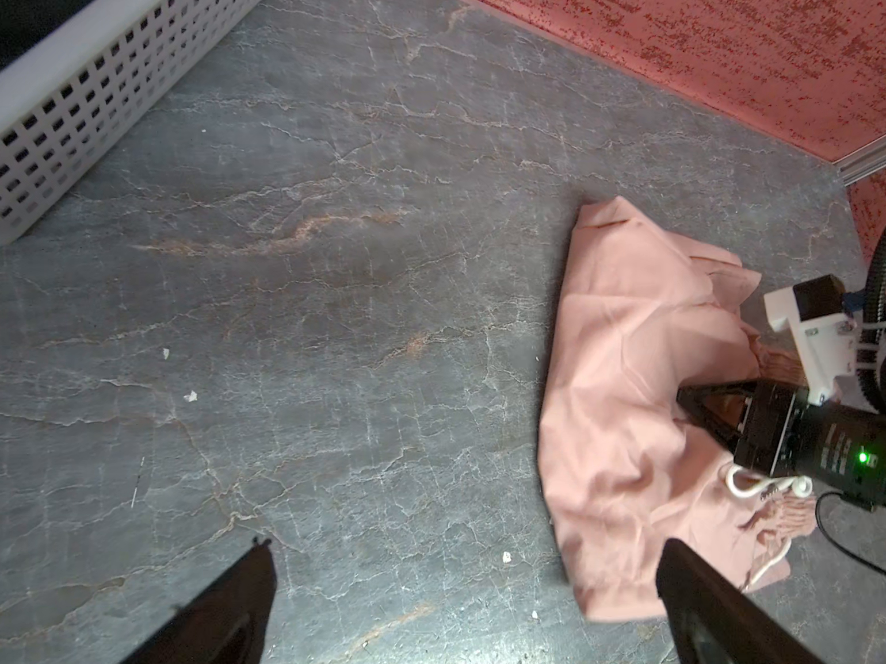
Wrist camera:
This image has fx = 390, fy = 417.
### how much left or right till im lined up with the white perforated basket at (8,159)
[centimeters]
Left: 20.2 cm.

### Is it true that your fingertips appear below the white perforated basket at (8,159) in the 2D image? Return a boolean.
True.

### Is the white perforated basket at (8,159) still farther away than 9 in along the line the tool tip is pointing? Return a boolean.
False

